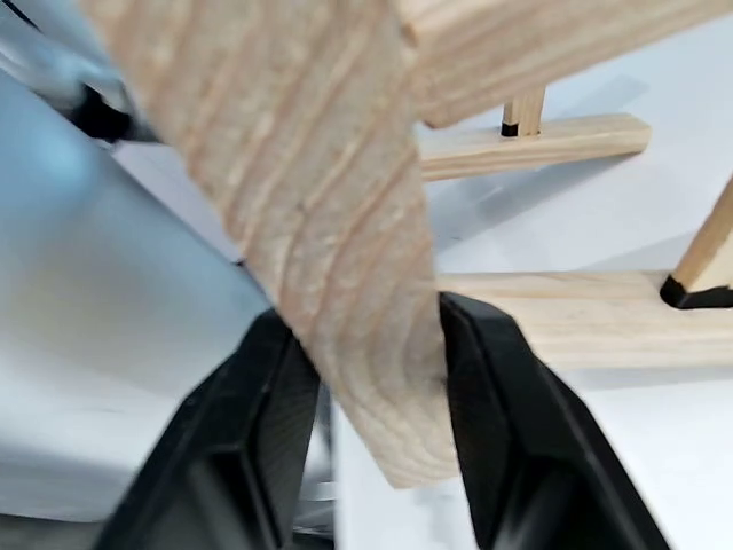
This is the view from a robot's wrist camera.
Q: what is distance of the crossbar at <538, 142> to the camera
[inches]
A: Around 10.2 inches.
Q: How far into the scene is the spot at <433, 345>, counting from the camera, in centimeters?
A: Around 7.6 centimeters.
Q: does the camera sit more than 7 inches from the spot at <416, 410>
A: No.
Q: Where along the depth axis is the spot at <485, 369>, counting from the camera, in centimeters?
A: Around 6.1 centimeters.
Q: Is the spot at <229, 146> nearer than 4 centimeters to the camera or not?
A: No.
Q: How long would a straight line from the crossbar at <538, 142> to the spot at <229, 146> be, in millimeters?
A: Around 266 millimeters.
